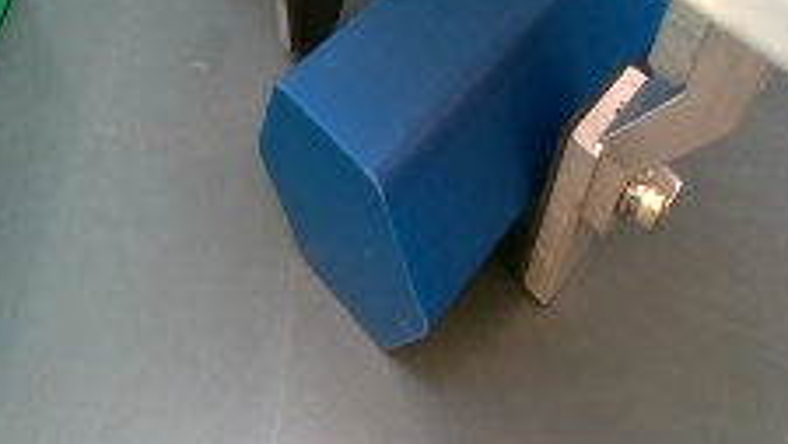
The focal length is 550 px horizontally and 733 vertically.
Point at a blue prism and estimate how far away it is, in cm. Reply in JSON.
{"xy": [401, 152], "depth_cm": 9.2}
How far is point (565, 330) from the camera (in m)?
0.13
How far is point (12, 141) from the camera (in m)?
0.16
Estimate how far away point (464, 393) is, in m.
0.12
